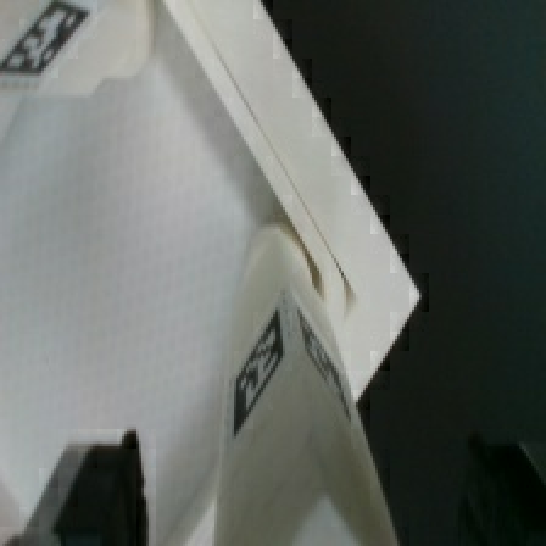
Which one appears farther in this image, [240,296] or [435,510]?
[435,510]

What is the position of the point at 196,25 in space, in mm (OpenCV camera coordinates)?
(-33, -55, 156)

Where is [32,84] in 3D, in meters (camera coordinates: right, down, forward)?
(-0.075, -0.032, 0.119)

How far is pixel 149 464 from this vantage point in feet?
0.692

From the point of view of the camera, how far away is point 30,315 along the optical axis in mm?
199

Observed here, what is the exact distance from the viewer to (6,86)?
0.360 ft

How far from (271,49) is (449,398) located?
0.468 feet

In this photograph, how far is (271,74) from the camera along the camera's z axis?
6.31 inches

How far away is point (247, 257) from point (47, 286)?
10.3 centimetres

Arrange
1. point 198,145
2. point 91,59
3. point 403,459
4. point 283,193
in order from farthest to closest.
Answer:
1. point 403,459
2. point 198,145
3. point 283,193
4. point 91,59

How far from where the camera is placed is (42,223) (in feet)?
0.633

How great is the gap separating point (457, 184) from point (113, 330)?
0.181 m

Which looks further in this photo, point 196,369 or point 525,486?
point 196,369

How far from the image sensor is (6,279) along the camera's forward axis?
196 mm

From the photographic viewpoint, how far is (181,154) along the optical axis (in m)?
0.190

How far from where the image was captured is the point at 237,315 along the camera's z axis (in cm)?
16.2

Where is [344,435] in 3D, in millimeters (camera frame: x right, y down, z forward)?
(17, 23, 96)

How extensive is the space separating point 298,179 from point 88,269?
0.366 ft

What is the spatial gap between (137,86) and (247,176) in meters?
0.057

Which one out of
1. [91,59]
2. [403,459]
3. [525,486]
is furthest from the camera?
[403,459]

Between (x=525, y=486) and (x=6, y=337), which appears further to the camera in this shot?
(x=6, y=337)

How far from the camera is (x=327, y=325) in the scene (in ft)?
0.499

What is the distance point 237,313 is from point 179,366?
58mm
